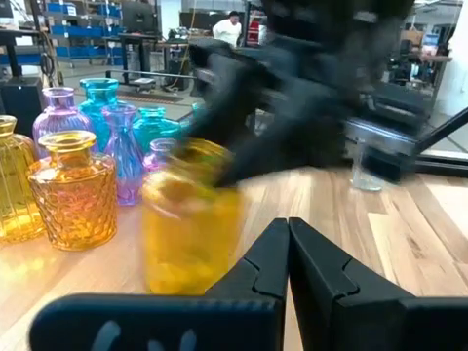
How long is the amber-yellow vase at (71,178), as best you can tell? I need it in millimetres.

~112 mm

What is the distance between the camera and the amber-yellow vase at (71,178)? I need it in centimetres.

~27.3 cm

